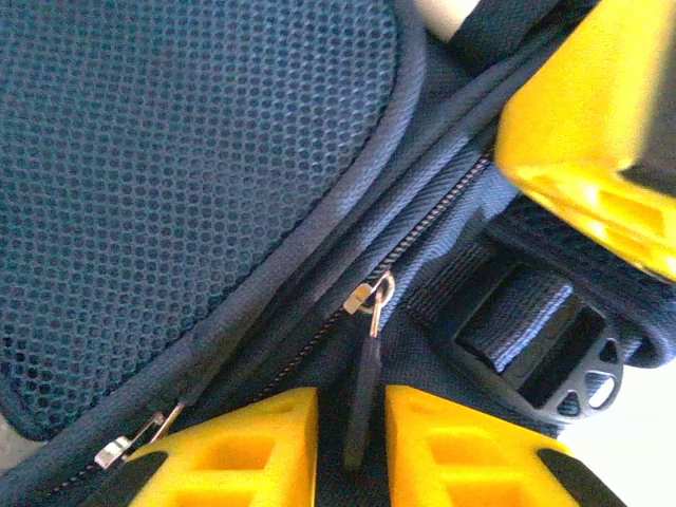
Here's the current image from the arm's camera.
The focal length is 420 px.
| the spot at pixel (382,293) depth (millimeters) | 89 |
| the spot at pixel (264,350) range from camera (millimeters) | 85 |
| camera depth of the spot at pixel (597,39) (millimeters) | 61 |
